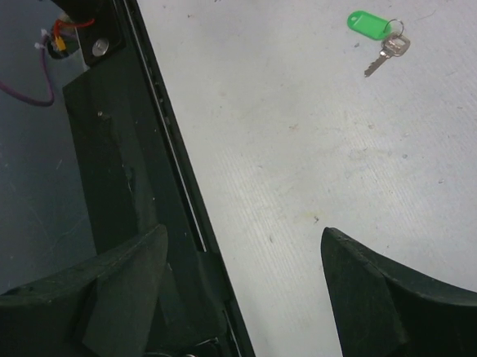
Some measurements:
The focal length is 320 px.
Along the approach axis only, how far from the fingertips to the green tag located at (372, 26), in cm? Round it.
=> About 27 cm.
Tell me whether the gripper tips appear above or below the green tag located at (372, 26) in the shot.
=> Below.
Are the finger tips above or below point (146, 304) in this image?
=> Above.
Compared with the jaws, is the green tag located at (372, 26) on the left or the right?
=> Right.
